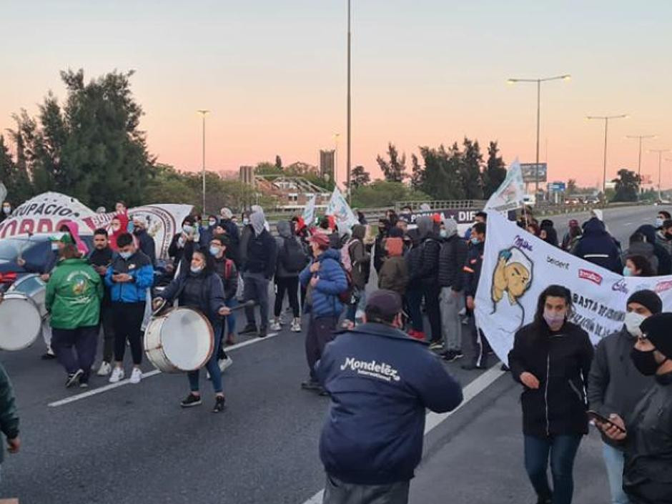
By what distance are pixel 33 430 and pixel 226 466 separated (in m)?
2.11

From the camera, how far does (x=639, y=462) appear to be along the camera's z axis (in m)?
3.21

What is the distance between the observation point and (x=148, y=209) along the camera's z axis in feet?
52.4

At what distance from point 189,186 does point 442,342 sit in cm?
6714

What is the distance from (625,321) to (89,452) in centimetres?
445

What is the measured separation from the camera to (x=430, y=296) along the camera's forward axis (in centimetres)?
1042

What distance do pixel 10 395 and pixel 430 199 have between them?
63.4 meters

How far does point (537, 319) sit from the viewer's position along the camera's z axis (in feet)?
15.5

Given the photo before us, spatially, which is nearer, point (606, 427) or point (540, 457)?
point (606, 427)

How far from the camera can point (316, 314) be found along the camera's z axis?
802cm

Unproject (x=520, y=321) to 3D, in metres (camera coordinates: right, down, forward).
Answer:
(1.77, 0.67, 7.24)

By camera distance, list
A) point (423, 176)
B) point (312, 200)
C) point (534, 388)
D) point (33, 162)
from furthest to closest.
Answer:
1. point (423, 176)
2. point (33, 162)
3. point (312, 200)
4. point (534, 388)

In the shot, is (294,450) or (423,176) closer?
(294,450)

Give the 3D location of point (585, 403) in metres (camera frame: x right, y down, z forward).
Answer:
(1.52, 0.93, 4.62)

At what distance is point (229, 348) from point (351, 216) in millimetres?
8370

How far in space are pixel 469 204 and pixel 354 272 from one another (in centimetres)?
5088

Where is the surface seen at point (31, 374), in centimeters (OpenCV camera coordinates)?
(-375, 150, 916)

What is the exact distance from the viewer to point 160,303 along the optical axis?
755 centimetres

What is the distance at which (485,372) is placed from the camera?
30.5 ft

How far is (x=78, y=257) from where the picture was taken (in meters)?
8.35

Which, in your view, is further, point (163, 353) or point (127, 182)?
point (127, 182)

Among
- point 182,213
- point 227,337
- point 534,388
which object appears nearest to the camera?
point 534,388

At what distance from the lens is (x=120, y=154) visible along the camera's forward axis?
44242mm
